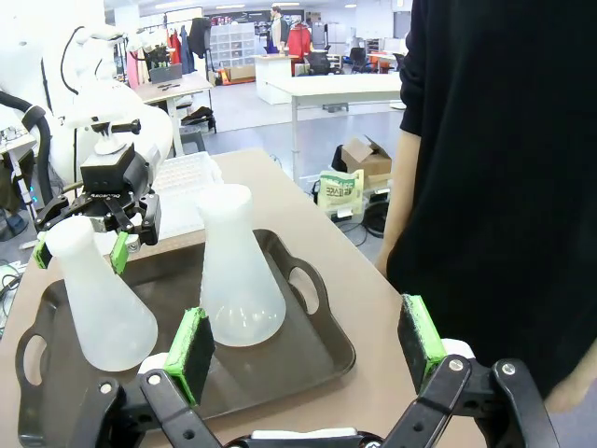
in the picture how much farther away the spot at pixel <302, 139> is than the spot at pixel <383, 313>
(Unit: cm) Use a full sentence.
The depth of the spot at pixel <302, 139> minus the depth of the spot at pixel <383, 313> comes out to 336.0 centimeters.

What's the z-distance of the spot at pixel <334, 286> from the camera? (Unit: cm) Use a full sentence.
The spot at pixel <334, 286> appears at a camera distance of 45.6 centimeters.

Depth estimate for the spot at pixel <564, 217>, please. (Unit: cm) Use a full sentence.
The spot at pixel <564, 217> sits 23.7 centimeters from the camera.

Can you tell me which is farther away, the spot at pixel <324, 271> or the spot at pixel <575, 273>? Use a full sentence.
Between the spot at pixel <324, 271> and the spot at pixel <575, 273>, the greater distance from the camera belongs to the spot at pixel <324, 271>.

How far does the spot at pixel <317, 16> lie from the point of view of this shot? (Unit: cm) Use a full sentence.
From where the picture was taken, the spot at pixel <317, 16> is about 535.9 centimeters away.

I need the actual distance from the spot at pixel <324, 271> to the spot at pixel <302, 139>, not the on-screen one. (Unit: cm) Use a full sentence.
The distance from the spot at pixel <324, 271> to the spot at pixel <302, 139> is 347.2 centimeters.

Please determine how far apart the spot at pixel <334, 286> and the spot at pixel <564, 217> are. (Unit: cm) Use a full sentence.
The direct distance between the spot at pixel <334, 286> and the spot at pixel <564, 217> works out to 30.2 centimeters.

